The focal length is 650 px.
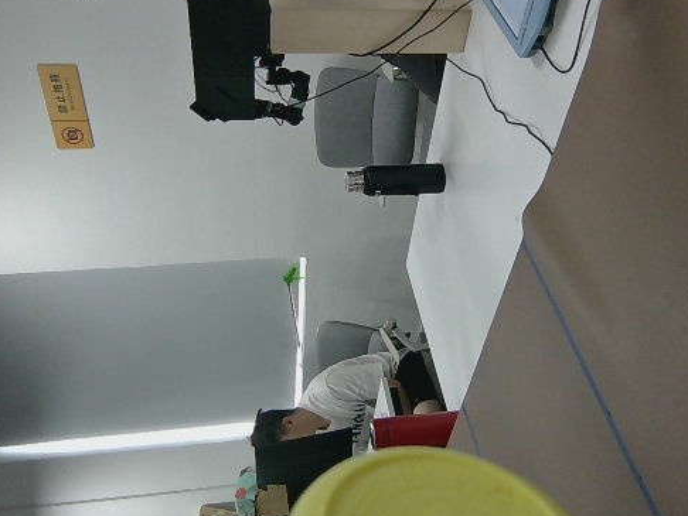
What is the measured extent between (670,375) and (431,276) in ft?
3.522

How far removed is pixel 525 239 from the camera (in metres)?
0.848

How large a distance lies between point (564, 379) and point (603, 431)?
8.9 centimetres

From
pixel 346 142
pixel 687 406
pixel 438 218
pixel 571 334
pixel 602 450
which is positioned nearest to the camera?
pixel 687 406

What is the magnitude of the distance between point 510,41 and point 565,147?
370 millimetres

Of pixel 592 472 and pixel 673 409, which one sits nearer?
pixel 673 409

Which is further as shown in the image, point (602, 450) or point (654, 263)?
point (602, 450)

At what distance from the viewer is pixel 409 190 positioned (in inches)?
58.68

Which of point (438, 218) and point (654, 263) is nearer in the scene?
point (654, 263)

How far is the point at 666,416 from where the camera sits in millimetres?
588

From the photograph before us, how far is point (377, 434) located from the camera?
131.7cm

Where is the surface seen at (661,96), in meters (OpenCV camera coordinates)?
(0.277, -0.141, 0.558)

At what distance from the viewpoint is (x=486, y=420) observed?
1042mm

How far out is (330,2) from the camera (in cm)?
124.2

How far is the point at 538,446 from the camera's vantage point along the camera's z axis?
33.80 inches

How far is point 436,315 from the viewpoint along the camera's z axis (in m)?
1.629

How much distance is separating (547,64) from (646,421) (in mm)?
575

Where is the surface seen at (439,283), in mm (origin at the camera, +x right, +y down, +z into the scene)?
(231, 61, 1585)

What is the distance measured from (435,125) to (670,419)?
3.446 ft

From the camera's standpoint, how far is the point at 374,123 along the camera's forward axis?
9.036ft

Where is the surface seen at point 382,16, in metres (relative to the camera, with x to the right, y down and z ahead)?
(0.075, -0.470, 1.249)

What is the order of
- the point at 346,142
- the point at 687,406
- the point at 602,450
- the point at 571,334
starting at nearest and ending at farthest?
the point at 687,406 < the point at 602,450 < the point at 571,334 < the point at 346,142

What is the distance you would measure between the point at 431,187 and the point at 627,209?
0.883m
